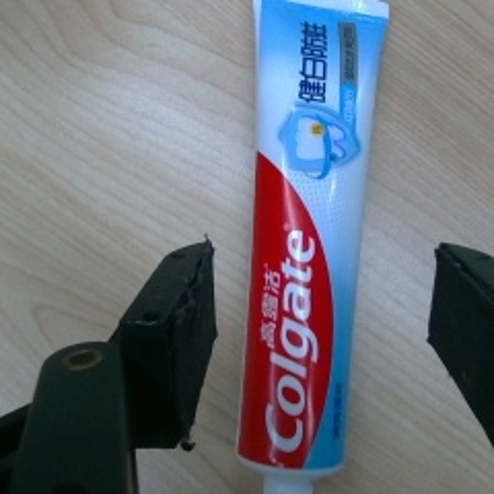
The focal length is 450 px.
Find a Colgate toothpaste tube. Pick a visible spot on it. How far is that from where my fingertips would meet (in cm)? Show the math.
Where the fingertips would meet: at (320, 272), depth ≈ 11.2 cm
Colgate toothpaste tube: at (303, 268), depth ≈ 15.1 cm
Forward = object depth − fingertip depth = 15.1 − 11.2 = 3.9 cm
Right of the fingertips ≈ -0.3 cm
Down from the fingertips ≈ 0.1 cm
Total distance = √(forward² + right² + down²) = √(3.9² + (-0.3)² + 0.1²) = 3.9 cm
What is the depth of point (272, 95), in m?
0.168
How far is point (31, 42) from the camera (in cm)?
18.8
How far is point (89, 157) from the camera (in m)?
0.184
